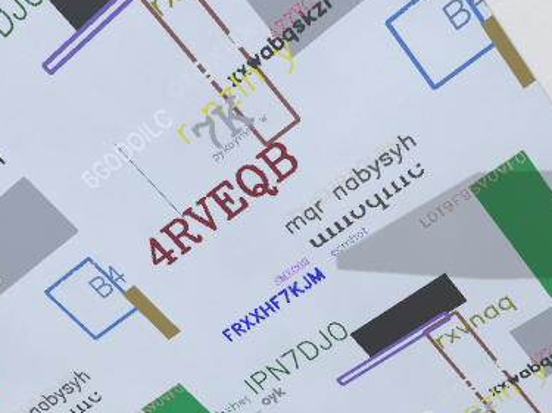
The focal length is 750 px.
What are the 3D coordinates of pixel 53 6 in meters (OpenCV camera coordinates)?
(-0.052, -0.046, 0.178)

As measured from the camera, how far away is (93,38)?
7.12 inches

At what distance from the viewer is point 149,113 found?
18.7cm

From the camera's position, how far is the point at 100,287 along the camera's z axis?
207mm

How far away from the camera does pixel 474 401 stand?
216 millimetres

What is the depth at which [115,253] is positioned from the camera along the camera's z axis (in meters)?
0.203

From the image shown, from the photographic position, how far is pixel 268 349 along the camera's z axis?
0.697 ft

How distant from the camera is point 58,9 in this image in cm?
17.9

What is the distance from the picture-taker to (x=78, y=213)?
0.199 meters

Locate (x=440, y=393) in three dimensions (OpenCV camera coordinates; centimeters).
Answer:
(4.9, 5.5, 21.5)

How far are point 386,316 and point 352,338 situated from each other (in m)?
0.012

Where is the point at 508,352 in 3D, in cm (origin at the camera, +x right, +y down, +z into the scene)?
(6.6, 4.2, 20.9)

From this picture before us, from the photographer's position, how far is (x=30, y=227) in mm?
201
